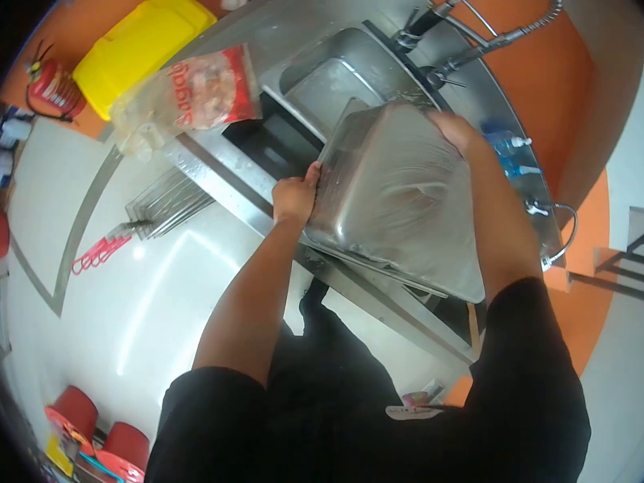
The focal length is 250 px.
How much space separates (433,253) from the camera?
42.1 centimetres

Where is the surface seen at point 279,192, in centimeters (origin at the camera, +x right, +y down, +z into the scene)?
(-7.5, -8.6, 42.5)

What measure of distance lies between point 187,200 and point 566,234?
1.61m

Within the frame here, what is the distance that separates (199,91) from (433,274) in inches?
22.82

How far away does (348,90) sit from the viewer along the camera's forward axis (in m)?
0.60

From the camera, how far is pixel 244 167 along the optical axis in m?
0.45

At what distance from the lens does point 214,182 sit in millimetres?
419

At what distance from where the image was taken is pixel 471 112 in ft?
1.86

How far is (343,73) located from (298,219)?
1.595 feet

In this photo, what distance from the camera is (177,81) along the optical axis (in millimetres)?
330

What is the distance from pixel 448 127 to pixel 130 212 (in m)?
1.05

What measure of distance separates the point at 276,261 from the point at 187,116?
1.021 feet

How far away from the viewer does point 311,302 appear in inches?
46.80

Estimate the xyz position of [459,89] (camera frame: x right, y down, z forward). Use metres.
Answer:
(0.392, -0.455, 0.544)

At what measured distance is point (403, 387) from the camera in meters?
1.83

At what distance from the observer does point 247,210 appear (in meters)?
0.44

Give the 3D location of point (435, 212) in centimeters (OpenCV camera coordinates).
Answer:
(20.0, -5.3, 40.1)
